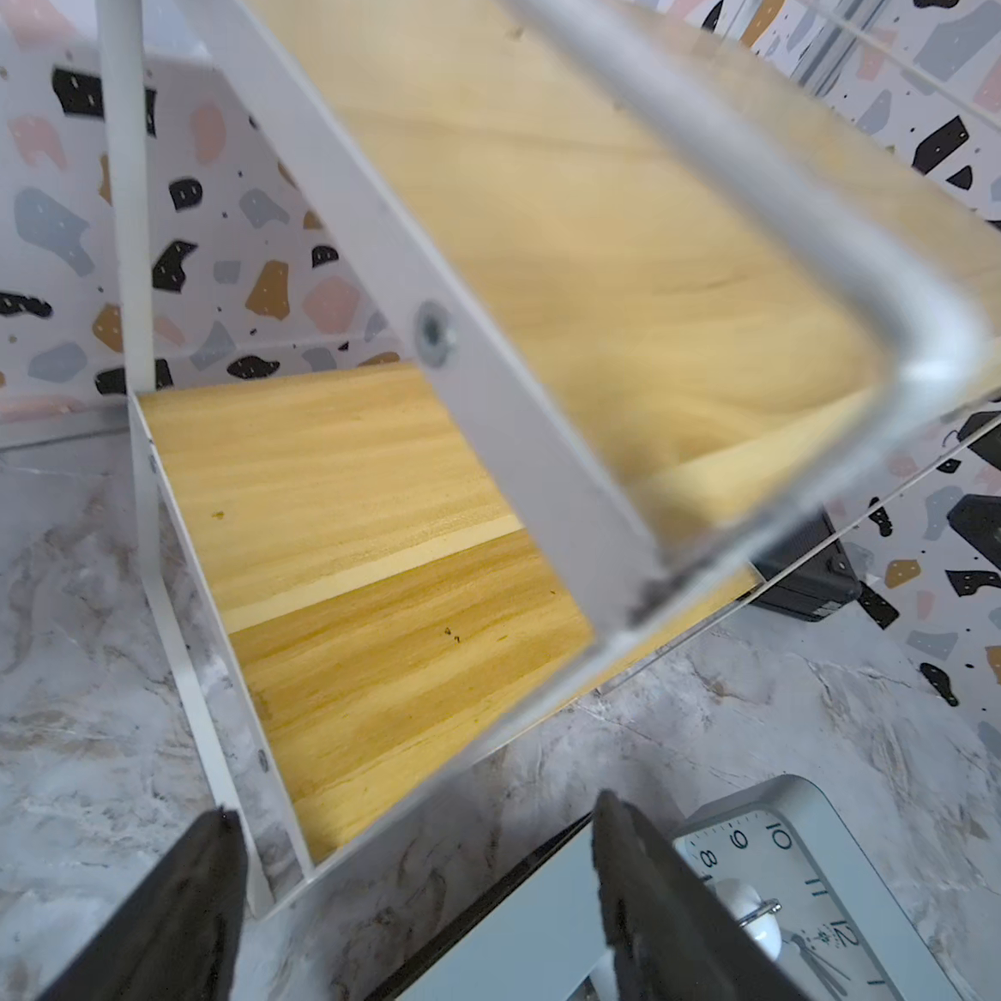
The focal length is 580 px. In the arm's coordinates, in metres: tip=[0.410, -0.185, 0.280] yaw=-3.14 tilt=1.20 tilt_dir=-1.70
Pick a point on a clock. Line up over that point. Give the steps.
Clock: at (767, 845)
Spot straight below the gripper: (423, 833)
Offset right in the image ≈ 0.281 m
Offset up in the image ≈ 0.057 m (as if seen from straight overhead; perspective puts the point's pixel below the landing spot)
Image right, in the arm's axes = (cos(yaw), sin(yaw)) = (cos(-3.14), sin(-3.14)) = (-1.000, -0.002)
Image up, in the arm's axes = (-sin(yaw), cos(yaw)) = (0.002, -1.000)
Move = offset right × image right + offset up × image up = 0.281 × (-1.000, -0.002) + 0.057 × (0.002, -1.000) = (-0.281, -0.058) m
New position = tip + move = (0.410, -0.185) + (-0.281, -0.058) = (0.129, -0.243) m
Length of the move = √((-0.281)² + (-0.058)²) = 0.287 m
Lined up before moving (within 0.02 m)? 0.287 ≥ 0.02, so no
